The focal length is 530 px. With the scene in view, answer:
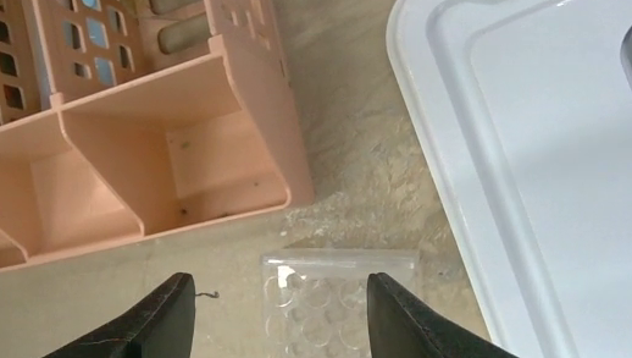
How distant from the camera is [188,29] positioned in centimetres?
30.9

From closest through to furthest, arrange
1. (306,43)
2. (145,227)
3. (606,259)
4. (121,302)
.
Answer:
(606,259), (145,227), (306,43), (121,302)

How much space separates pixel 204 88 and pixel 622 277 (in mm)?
204

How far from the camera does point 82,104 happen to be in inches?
8.90

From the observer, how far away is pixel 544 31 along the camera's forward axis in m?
0.250

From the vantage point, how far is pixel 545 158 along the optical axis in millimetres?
246

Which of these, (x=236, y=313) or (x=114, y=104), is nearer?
(x=114, y=104)

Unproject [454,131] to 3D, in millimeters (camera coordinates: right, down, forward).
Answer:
(65, -22, 258)

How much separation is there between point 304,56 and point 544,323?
180mm

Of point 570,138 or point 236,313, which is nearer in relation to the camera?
point 570,138

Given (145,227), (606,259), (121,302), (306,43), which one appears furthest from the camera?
(121,302)

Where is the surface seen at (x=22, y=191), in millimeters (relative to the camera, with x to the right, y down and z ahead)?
(-170, 7, 297)

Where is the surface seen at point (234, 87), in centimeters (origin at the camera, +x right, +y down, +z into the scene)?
(-3.2, -3.5, 21.0)

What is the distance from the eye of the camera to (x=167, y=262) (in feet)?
1.021

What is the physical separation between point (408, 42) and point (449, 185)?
0.071 meters

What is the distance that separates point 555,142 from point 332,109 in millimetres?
110

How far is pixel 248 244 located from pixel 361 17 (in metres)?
0.136

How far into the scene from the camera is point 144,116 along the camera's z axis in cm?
26.7

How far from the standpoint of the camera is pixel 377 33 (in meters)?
0.284

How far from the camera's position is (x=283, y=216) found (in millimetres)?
294

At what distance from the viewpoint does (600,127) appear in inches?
9.47

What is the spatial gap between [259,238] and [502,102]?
0.469 feet
